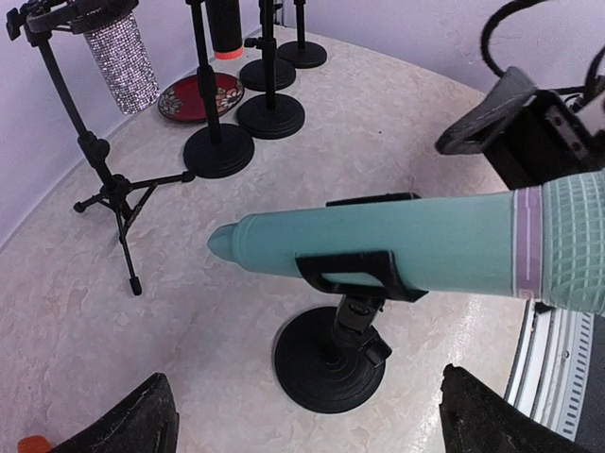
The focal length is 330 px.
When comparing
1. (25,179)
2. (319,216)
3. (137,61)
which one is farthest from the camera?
(25,179)

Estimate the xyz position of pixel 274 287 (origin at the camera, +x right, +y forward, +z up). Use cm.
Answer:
(-3.3, 37.6, -6.9)

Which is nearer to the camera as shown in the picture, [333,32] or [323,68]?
[323,68]

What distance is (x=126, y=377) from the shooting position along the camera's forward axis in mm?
305

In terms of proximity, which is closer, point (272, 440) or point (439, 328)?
point (272, 440)

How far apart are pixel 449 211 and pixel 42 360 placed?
1.478 ft

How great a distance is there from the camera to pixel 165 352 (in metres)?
0.33

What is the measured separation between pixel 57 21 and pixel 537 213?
26.1cm

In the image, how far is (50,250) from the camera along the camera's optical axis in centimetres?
38.4

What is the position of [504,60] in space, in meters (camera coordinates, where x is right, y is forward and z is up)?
(0.473, 0.620, 0.392)

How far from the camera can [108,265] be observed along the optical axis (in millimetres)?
379

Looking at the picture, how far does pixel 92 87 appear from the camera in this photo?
0.45 meters

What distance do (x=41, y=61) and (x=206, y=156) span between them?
0.31 m

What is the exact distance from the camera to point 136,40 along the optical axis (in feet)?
0.63

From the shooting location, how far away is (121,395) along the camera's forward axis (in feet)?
0.96

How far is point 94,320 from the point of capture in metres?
0.34

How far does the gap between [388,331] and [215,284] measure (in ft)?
0.67

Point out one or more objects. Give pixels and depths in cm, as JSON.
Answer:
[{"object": "green microphone", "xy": [406, 241], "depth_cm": 12.2}]
